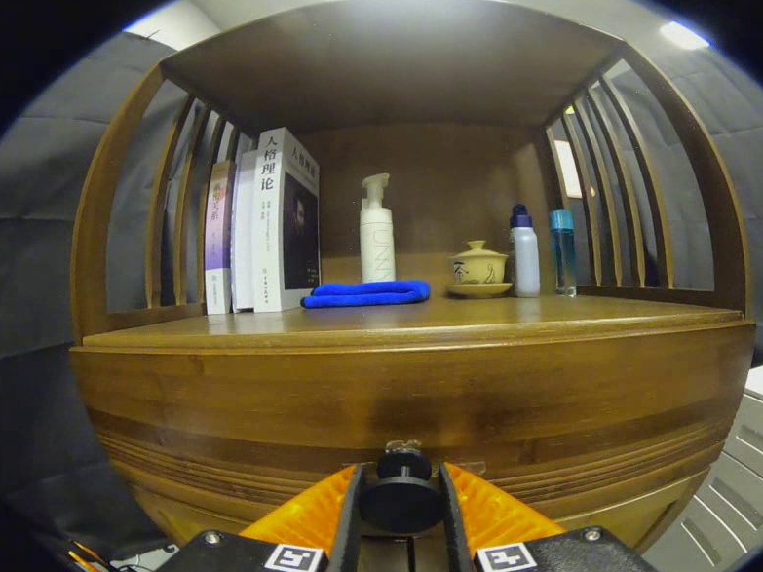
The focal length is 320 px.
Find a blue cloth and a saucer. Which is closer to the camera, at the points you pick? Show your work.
Blue cloth: pixel (398, 290), depth ~ 34.9 cm
Saucer: pixel (463, 288), depth ~ 38.7 cm
Comparison: 34.9 < 38.7
Closer: blue cloth
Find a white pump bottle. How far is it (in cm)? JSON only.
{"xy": [376, 215], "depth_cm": 37.8}
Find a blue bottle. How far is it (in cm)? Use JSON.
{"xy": [562, 217], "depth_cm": 38.0}
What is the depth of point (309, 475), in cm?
16.1
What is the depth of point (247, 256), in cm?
33.7
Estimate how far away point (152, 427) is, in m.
0.17
